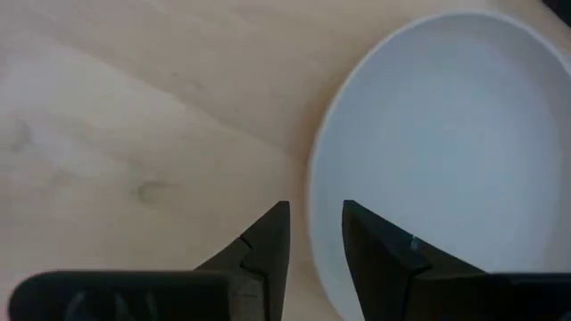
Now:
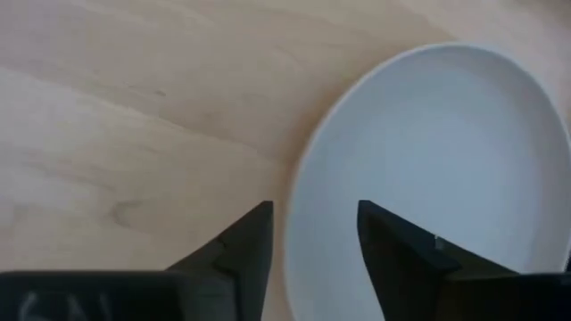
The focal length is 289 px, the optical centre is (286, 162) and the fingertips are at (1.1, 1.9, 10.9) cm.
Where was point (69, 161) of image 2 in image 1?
[109, 138]
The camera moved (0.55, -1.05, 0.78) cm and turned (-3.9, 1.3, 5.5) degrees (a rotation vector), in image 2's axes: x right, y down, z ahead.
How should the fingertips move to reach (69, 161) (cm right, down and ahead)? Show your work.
In image 1: (109, 138)
Lens distortion: small
With the camera's turn undone = (109, 138) rotated by (3.9, -1.3, -5.5) degrees = (96, 135)
Parallax in x = 96 - 69 = 27 px
Pixels from centre = 96 - 286 = -190 px
Depth = (focal length × move right - pixels from centre × move ahead) / parallax = (289 × 0.55 - (-190) × 0.78) / 27 = (158.95 - (-148.2)) / 27 = 307.15 / 27 = 11.4 cm
Right of the camera = (x - centre x) × depth / focal length = (69 - 286) × 11.4 / 289 = -8.6 cm
Down from the camera = (y - centre y) × depth / focal length = (161 - 162) × 11.4 / 289 = 0.0 cm
Offset = (right, down, depth) - fingertips = (-8.6, 0.0, 11.4) - (1.1, 1.9, 10.9) = (-9.7, -1.9, 0.5) cm
Between the fingers? no
